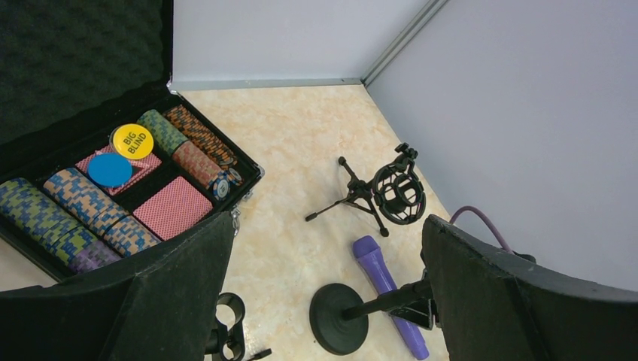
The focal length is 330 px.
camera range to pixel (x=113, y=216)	38 cm
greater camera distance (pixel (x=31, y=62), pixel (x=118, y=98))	pixel (x=118, y=98)
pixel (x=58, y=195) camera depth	37 cm
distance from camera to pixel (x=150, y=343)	8 cm
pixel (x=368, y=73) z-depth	101 cm
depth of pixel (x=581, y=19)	66 cm
